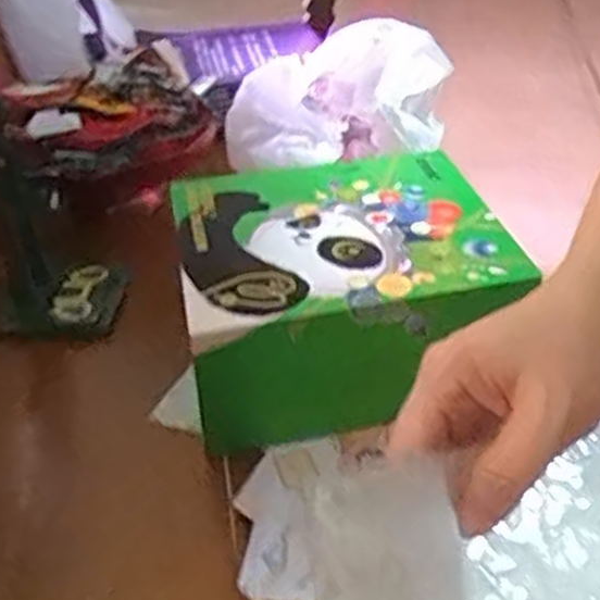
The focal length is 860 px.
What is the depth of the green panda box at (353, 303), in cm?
78.2
